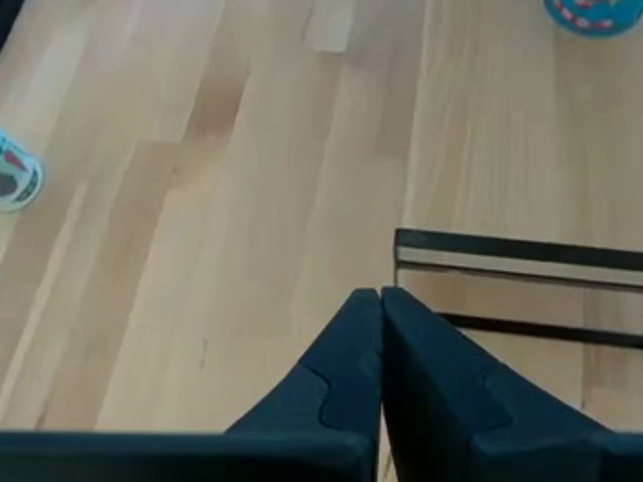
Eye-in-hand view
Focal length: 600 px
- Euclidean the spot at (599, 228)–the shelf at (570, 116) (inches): 3.1
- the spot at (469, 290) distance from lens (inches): 19.7
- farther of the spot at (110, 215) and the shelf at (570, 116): spot at (110, 215)
